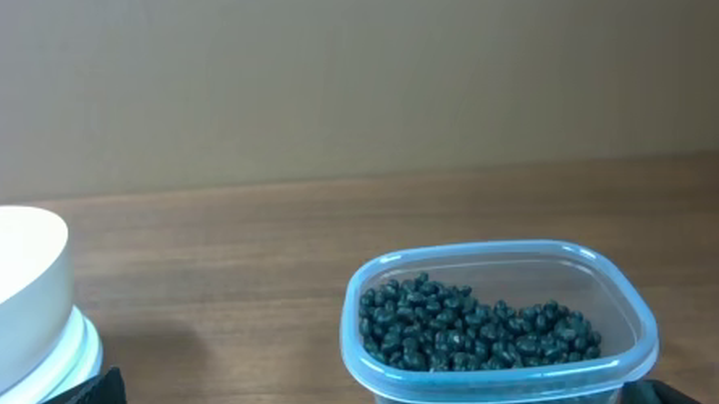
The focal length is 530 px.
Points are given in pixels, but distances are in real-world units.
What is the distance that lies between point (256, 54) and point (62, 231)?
30.5cm

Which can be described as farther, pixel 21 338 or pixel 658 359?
pixel 658 359

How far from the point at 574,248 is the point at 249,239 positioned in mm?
311

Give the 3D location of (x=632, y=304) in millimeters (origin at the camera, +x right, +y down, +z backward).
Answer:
(145, 54, -270)

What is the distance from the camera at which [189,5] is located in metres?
0.554

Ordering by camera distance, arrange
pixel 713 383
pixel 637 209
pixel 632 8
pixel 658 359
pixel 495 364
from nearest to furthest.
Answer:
pixel 495 364
pixel 713 383
pixel 658 359
pixel 637 209
pixel 632 8

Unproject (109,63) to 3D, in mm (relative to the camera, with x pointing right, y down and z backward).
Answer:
(-272, -150, -580)

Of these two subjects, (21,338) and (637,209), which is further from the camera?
(637,209)

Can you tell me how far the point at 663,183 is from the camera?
551 millimetres

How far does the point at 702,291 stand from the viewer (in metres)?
0.386

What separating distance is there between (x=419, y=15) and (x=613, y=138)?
0.274 metres

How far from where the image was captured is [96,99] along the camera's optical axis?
23.53 inches

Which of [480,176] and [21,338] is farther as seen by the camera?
[480,176]

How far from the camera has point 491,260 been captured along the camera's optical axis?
1.087 ft

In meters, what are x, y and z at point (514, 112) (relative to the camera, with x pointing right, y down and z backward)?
(0.180, -0.103, -0.600)

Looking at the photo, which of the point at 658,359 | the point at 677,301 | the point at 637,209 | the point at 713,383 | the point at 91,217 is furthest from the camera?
the point at 91,217

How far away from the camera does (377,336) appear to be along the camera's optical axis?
0.275 m

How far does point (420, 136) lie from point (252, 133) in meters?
0.195

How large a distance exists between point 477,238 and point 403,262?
0.177m

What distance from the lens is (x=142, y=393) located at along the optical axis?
34.5cm

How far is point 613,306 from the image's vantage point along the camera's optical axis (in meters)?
0.290

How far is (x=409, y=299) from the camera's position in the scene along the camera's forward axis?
306 mm

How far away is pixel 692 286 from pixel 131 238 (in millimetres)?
512
